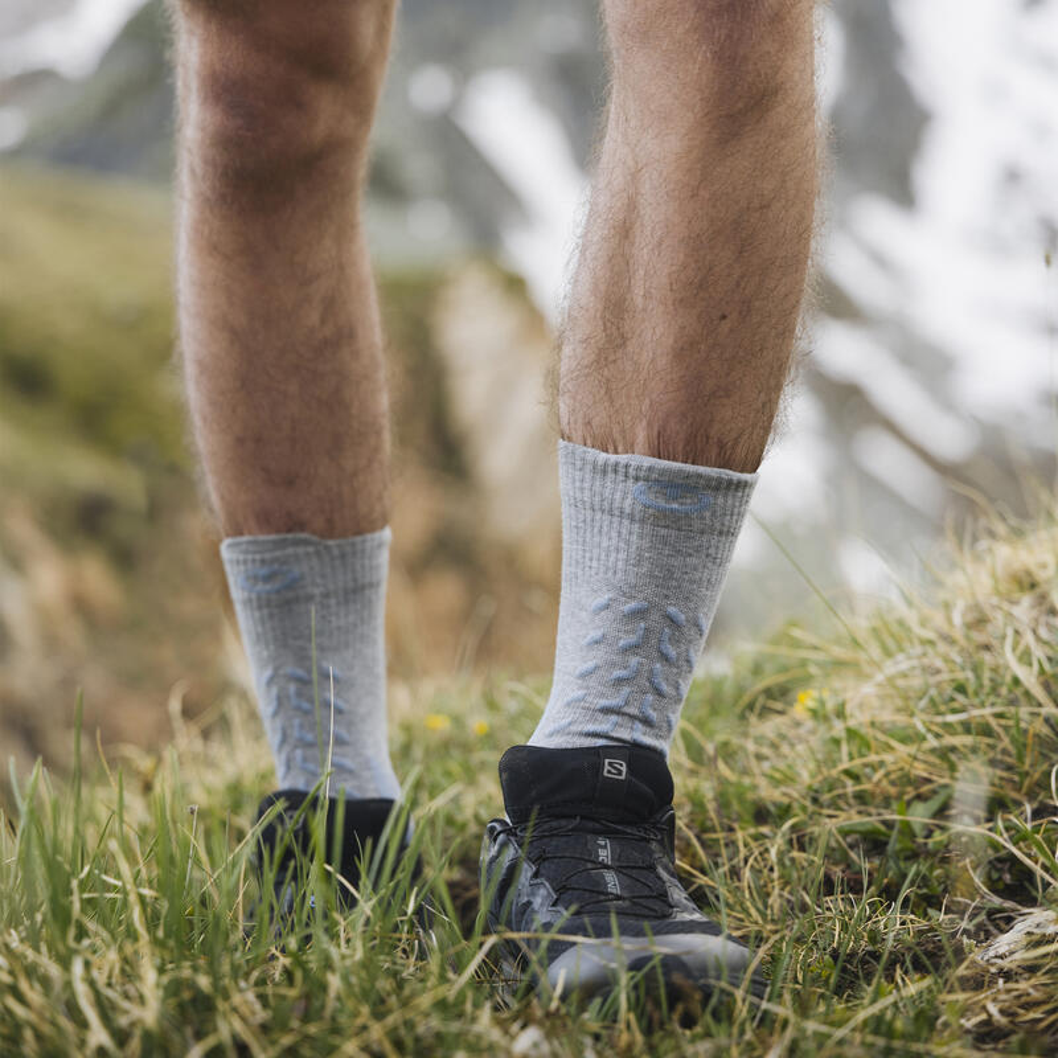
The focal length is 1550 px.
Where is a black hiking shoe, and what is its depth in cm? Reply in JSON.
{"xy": [598, 878], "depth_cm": 74.8}
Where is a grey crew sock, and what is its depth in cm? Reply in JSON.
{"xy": [635, 593], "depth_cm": 79.1}
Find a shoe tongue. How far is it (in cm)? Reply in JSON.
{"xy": [585, 783], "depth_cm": 77.6}
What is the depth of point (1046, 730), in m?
0.928
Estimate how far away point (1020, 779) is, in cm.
90.8
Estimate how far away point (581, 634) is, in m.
0.805
